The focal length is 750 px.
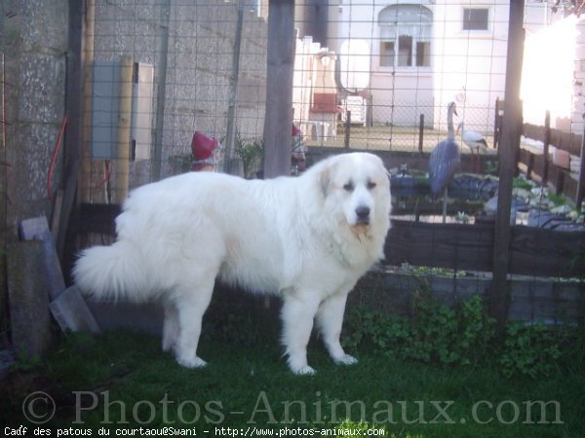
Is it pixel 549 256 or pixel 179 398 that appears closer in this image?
pixel 179 398

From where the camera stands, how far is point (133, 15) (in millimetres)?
6582

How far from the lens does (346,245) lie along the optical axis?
15.8 ft

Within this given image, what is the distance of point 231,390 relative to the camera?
4402 millimetres

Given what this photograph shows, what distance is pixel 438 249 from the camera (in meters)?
5.37

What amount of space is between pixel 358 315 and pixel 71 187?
2.27 metres

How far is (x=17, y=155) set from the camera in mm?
4859

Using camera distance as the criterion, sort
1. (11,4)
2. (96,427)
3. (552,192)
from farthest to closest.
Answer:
(552,192) → (11,4) → (96,427)

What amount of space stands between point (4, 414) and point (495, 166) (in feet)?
35.3

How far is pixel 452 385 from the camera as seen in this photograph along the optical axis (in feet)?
15.2

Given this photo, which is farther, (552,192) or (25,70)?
(552,192)

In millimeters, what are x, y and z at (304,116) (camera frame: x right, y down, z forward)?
(135, -1138, 8336)

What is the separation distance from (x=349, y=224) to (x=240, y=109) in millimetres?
5844

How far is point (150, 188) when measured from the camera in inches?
197

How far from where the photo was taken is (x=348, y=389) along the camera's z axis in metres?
4.48

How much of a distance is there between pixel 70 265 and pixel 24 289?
89 centimetres

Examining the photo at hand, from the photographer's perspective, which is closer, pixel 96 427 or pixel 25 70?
pixel 96 427

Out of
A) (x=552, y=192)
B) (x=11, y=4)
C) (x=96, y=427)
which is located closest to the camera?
(x=96, y=427)

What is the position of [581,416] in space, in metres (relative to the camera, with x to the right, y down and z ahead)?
(1.63, 1.11, 4.25)

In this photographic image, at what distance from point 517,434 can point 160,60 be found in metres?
4.95

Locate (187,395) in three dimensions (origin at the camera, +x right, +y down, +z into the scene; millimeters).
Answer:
(-601, 1015, 4324)

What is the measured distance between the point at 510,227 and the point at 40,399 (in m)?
3.20

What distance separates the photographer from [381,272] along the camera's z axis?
538cm
